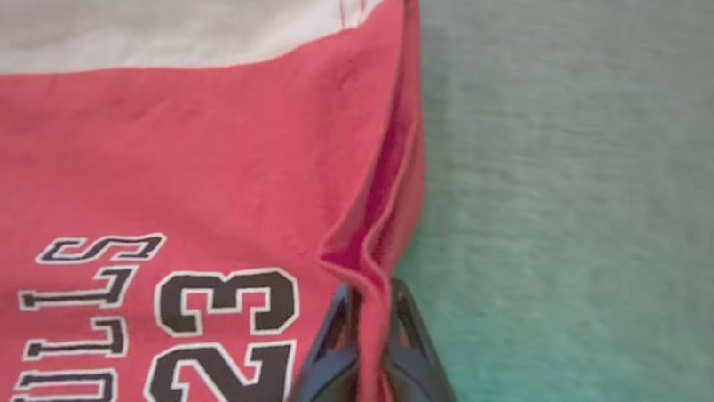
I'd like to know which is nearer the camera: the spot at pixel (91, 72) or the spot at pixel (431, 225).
the spot at pixel (431, 225)
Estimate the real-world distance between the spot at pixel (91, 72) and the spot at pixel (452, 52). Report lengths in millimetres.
~119 millimetres
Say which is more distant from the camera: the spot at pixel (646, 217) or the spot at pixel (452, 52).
the spot at pixel (452, 52)
